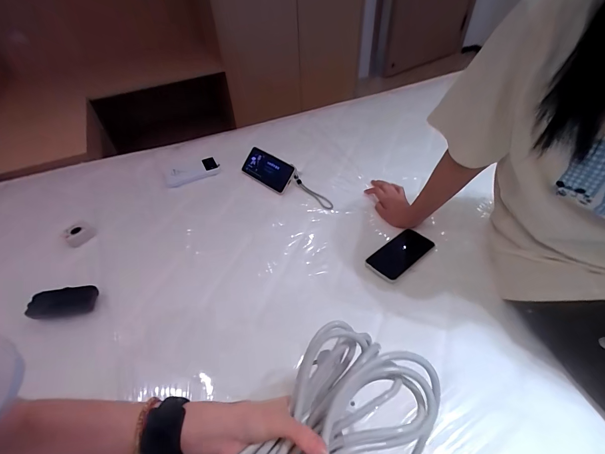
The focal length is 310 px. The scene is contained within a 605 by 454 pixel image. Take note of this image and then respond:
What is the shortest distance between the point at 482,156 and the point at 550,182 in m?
0.10

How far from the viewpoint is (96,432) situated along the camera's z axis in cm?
29.1

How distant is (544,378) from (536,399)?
39 mm

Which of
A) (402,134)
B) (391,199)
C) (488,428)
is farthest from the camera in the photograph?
(402,134)

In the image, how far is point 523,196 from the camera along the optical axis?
20.17 inches

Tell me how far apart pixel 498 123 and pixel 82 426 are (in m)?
0.61

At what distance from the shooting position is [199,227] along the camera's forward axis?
0.73 m

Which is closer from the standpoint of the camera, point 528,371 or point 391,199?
point 528,371

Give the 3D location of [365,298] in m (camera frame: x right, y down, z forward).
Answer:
(0.116, 0.131, 0.572)

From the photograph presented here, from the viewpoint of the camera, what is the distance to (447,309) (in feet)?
1.81

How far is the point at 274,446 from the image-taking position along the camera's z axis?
0.29 metres

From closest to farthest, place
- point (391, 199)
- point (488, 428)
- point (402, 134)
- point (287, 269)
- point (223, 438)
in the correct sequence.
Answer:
point (223, 438) < point (488, 428) < point (287, 269) < point (391, 199) < point (402, 134)

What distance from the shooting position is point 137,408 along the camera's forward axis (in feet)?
1.02

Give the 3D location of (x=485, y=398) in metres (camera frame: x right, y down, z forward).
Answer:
(0.266, 0.249, 0.452)

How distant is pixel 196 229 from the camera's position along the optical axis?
0.72 meters

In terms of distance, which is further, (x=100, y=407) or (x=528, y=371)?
(x=528, y=371)

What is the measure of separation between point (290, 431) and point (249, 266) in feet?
1.29

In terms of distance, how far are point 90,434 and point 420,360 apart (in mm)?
316

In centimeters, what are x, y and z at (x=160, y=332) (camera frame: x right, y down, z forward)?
(-26.3, 19.6, 57.6)

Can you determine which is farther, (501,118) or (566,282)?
(566,282)

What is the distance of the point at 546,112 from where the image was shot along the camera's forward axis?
14.46 inches

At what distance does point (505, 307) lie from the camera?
0.58m

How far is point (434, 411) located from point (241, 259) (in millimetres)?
457
